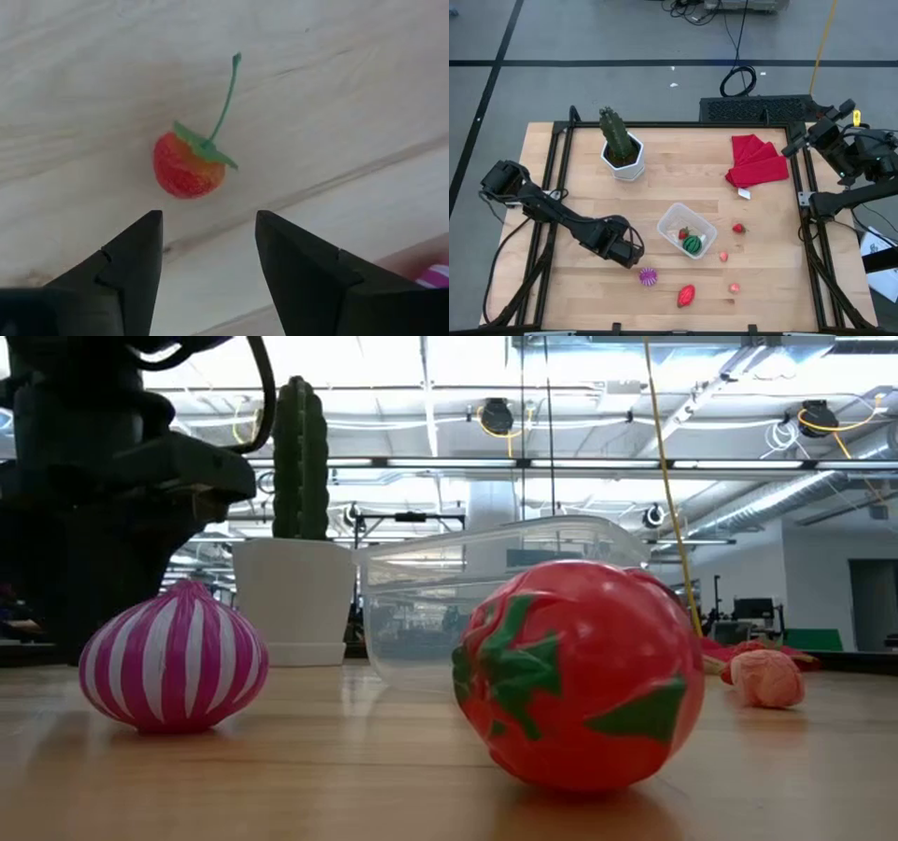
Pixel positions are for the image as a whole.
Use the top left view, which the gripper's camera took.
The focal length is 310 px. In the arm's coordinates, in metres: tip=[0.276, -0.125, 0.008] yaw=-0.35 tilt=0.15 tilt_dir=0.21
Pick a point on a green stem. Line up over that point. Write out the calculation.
Green stem: at (224, 110)
Spot straight below the gripper: (203, 207)
Error right in the picture ≈ 0.008 m
Error up in the picture ≈ 0.039 m
Picture right, in the arm's axes = (cos(yaw), sin(yaw)) = (cos(-0.35), sin(-0.35)) = (0.939, -0.343)
Picture up, in the arm's axes = (-sin(yaw), cos(yaw)) = (0.343, 0.939)
Move = error right * picture right + error up * picture up = 0.008 * (0.939, -0.343) + 0.039 * (0.343, 0.939) = (0.021, 0.034) m
New position = tip + move = (0.276, -0.125) + (0.021, 0.034) = (0.297, -0.091) m
Length of the move = sqrt(0.021^2 + 0.034^2) = 0.040 m
Lined up before the move (within 0.02 m)? 0.040 >= 0.02, so no
